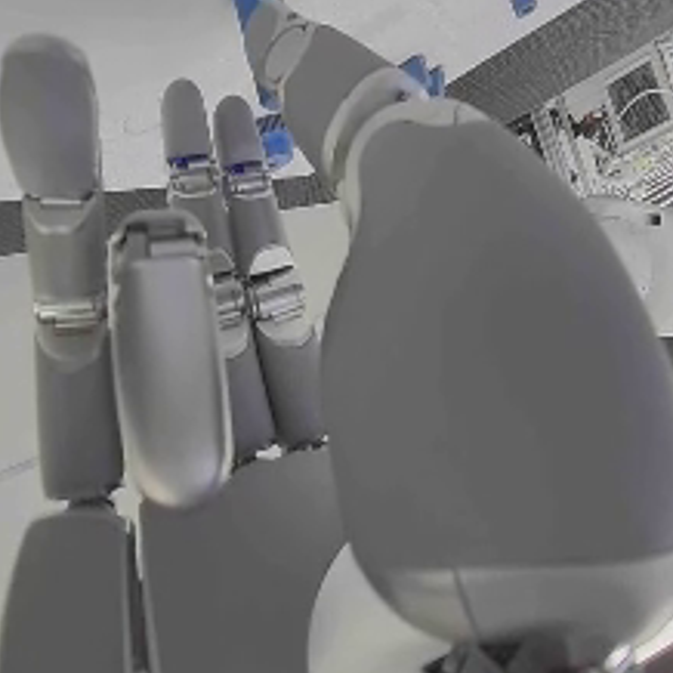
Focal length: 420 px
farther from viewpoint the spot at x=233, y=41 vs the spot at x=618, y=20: the spot at x=618, y=20
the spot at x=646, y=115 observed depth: 75.3 inches
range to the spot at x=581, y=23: 12.0 inches
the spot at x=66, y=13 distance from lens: 4.0 inches
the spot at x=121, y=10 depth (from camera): 4.4 inches
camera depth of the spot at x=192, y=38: 5.7 inches
